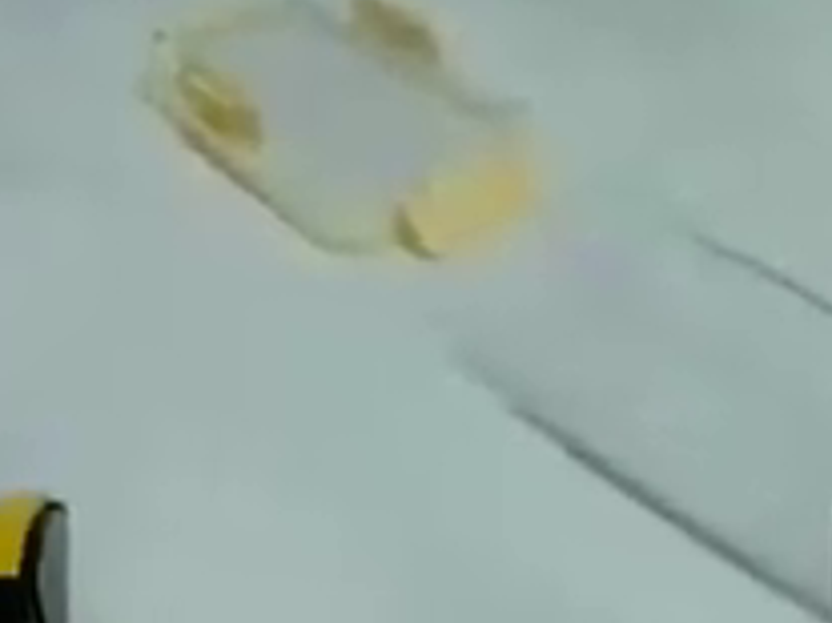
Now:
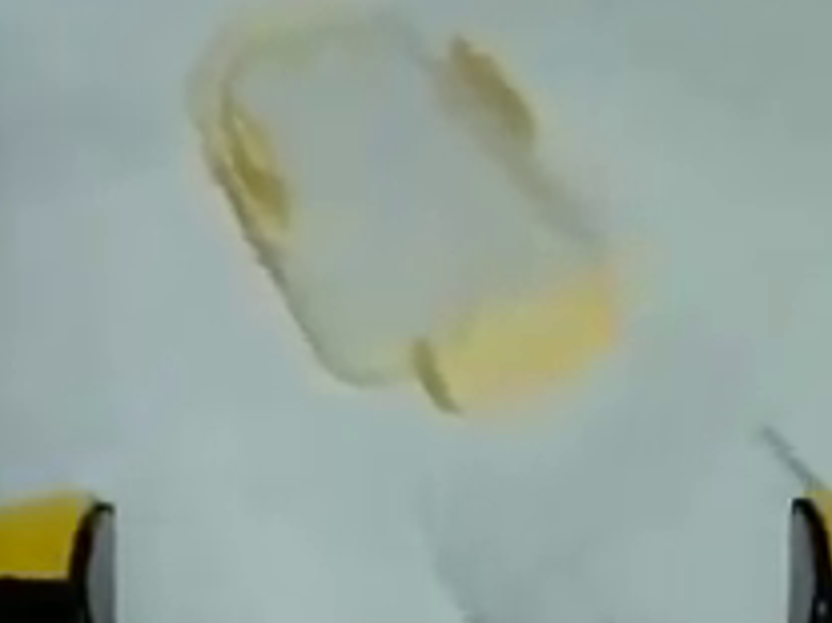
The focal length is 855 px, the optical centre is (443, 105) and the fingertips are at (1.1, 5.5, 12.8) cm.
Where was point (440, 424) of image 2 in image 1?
[421, 268]
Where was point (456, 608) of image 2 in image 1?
[470, 383]
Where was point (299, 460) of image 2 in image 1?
[315, 314]
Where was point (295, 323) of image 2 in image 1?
[280, 219]
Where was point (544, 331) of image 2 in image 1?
[488, 191]
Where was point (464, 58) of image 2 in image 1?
[368, 8]
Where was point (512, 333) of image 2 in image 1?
[463, 196]
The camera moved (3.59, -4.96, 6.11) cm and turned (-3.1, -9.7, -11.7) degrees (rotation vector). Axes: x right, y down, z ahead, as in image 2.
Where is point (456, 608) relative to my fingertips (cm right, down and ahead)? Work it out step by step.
In image 1: (470, 383)
Lens distortion: too large to triangulate
Depth by eye ≈ 19.2 cm
Right of the camera ≈ 0.3 cm
Down from the camera ≈ 12.9 cm
Offset = (right, down, depth) − fingertips = (0.3, 12.9, 19.2) − (1.1, 5.5, 12.8) = (-0.8, 7.4, 6.4) cm
Would the fingertips close on that exact spot? no
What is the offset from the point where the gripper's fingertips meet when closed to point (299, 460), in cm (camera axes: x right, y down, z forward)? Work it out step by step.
In image 1: (315, 314)
Lens distortion: too large to triangulate
Depth by eye ≈ 22.3 cm
Right of the camera ≈ -4.0 cm
Down from the camera ≈ 10.0 cm
Offset = (right, down, depth) − fingertips = (-4.0, 10.0, 22.3) − (1.1, 5.5, 12.8) = (-5.1, 4.5, 9.5) cm
Would the fingertips close on that exact spot? no
